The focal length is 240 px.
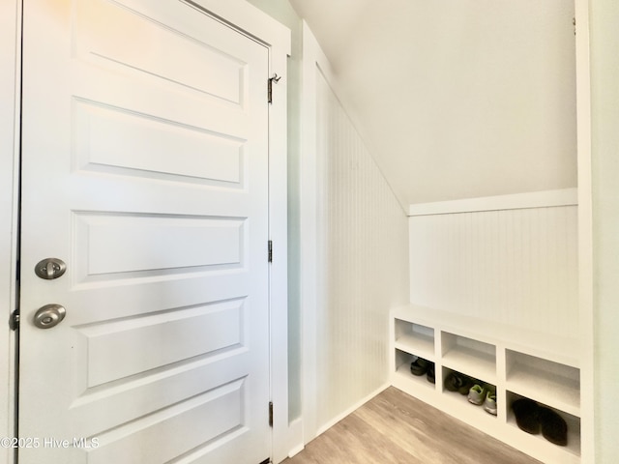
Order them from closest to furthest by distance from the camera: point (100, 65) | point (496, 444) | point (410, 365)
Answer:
point (100, 65) → point (496, 444) → point (410, 365)

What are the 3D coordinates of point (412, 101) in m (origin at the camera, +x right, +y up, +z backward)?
(0.60, 0.76, -1.40)

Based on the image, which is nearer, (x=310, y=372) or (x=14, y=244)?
(x=14, y=244)

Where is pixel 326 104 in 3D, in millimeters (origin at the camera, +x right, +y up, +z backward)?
(102, 763, -1442)

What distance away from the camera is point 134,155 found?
2.76ft

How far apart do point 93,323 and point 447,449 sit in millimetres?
1724

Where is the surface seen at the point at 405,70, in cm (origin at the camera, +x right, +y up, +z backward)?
(52, 87, -130)

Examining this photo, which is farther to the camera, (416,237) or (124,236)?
(416,237)

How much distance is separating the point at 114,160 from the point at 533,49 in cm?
171

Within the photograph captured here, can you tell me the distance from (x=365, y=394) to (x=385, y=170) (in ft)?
5.30

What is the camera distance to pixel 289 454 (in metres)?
1.22

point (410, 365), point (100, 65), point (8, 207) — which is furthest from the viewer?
point (410, 365)

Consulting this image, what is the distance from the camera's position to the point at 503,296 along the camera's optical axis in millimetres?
1629

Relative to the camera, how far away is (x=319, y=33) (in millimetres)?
1349

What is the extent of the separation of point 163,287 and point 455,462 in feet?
5.23

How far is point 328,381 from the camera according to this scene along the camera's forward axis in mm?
1421

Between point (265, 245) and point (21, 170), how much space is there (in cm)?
80

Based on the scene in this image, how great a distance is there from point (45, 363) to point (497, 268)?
2279 millimetres

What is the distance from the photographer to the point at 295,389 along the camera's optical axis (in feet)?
4.20

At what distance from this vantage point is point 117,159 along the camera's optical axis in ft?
2.67

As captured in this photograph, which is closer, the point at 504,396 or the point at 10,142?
the point at 10,142

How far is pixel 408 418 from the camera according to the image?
1481 mm

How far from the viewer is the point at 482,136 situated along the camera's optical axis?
53.6 inches
